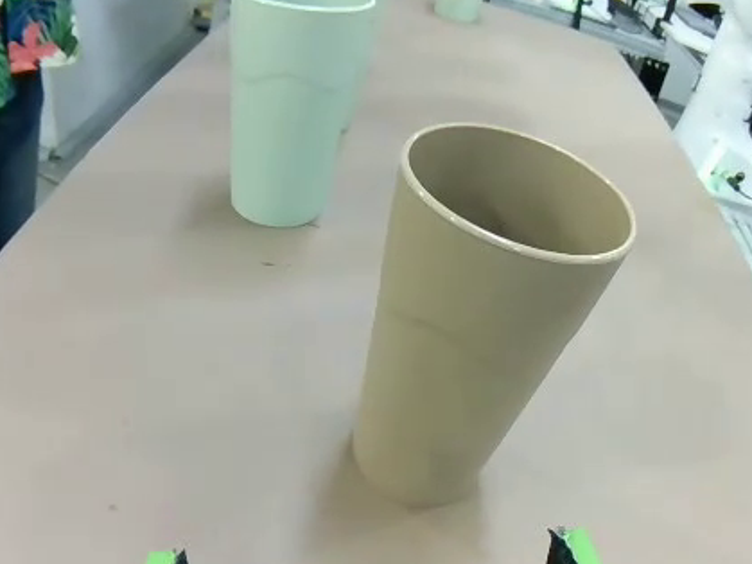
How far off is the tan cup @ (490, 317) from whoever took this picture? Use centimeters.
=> 20.2
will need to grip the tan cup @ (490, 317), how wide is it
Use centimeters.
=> 7.3
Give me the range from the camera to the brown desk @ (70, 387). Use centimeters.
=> 32.6
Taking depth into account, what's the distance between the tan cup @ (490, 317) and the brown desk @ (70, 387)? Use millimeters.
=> 226
